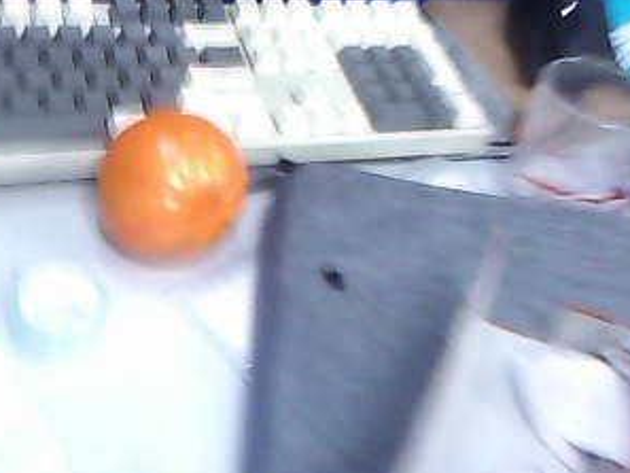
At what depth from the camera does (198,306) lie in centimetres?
48.3

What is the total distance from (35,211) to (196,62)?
0.451 ft

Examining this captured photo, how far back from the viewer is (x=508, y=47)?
0.715 meters

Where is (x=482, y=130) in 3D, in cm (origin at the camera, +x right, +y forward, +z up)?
(10.6, 60.5, 6.7)

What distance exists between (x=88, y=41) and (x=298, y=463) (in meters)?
0.295

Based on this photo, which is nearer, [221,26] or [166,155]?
[166,155]

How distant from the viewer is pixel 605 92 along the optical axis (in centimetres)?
60.1

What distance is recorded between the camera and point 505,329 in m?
0.465

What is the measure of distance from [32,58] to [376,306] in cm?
24.5

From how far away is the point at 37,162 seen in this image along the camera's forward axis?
1.644 feet

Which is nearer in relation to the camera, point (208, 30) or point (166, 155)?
point (166, 155)

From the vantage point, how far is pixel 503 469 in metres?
0.408

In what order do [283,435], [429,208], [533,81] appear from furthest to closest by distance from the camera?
[533,81]
[429,208]
[283,435]

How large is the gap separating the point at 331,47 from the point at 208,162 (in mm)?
186

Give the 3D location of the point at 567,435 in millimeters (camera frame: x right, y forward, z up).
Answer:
(106, 421, -83)

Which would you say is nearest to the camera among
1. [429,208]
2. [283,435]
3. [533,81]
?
[283,435]

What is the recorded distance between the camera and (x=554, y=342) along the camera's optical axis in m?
0.456

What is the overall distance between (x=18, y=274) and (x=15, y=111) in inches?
3.77

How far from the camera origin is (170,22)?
597 mm

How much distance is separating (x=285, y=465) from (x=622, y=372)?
6.05 inches

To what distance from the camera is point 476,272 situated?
1.613ft

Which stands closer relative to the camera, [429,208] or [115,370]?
[115,370]

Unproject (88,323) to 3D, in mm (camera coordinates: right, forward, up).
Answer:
(-104, 445, -39)
